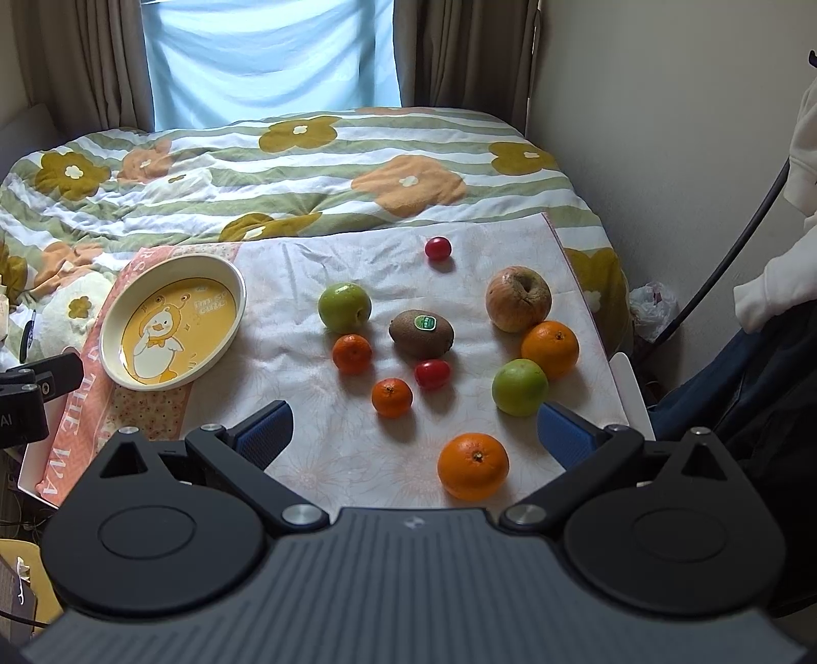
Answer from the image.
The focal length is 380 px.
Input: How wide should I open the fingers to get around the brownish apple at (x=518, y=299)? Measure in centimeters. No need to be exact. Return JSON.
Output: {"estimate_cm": 7}
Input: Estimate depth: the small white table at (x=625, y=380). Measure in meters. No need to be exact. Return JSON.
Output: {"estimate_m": 0.34}
